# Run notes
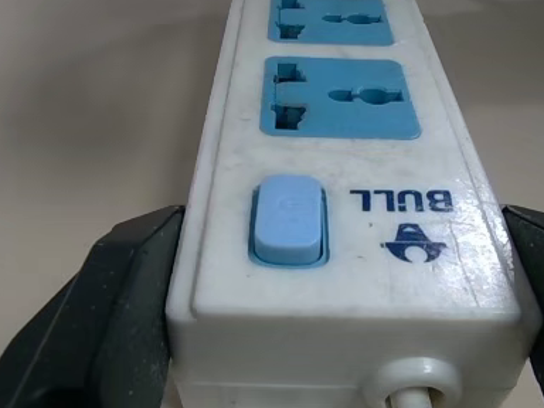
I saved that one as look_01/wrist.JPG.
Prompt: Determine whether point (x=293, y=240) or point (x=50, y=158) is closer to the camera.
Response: Point (x=293, y=240).

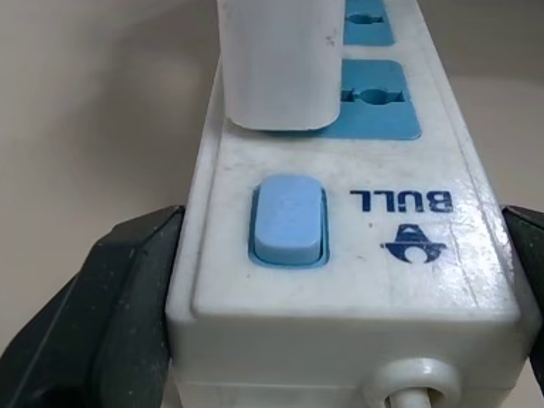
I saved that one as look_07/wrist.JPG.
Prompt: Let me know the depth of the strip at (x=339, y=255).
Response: 0.092 m.

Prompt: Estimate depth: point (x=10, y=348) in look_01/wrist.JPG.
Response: 0.067 m.

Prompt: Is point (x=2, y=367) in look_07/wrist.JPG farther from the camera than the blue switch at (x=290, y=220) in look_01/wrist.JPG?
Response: No.

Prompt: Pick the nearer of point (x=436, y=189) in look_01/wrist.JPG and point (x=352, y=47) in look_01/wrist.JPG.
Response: Point (x=436, y=189) in look_01/wrist.JPG.

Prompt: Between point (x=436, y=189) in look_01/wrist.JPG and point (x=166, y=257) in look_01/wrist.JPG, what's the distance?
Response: 0.049 m.

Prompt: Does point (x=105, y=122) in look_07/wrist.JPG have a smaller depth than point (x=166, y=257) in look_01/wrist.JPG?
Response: No.

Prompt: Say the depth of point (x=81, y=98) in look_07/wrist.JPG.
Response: 0.178 m.

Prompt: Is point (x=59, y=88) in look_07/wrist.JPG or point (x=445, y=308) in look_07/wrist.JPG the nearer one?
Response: Point (x=445, y=308) in look_07/wrist.JPG.

